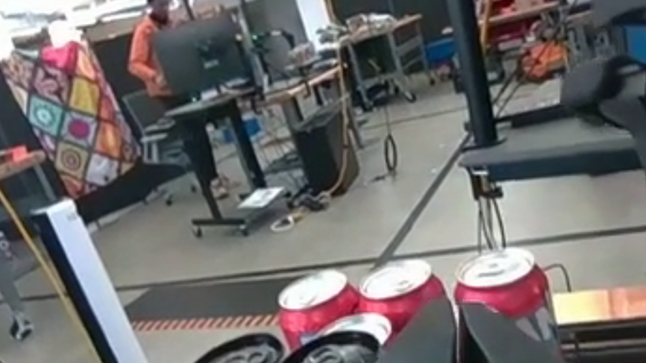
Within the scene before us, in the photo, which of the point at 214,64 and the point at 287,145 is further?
the point at 287,145

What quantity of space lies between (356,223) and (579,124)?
2.80 metres

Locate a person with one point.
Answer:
[145, 34]

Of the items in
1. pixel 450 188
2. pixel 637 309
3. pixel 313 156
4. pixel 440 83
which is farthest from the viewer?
pixel 440 83

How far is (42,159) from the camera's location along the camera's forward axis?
396.6 cm

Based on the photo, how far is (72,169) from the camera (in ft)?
18.35

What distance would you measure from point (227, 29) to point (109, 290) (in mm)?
2182

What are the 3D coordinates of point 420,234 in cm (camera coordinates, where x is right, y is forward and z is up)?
(55.5, 338.7, -30.3)

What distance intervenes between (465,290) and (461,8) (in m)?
0.81

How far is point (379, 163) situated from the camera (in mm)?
4921

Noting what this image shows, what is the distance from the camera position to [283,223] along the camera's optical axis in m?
4.30

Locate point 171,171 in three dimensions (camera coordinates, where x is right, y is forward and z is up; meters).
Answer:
(-1.382, 5.867, 0.084)

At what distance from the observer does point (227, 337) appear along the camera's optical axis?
2.92m

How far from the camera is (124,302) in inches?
149.12

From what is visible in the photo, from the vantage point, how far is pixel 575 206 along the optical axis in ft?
10.30

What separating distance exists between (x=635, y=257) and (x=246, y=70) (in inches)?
111.56

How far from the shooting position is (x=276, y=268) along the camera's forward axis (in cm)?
357.7

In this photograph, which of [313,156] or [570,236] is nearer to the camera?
[570,236]
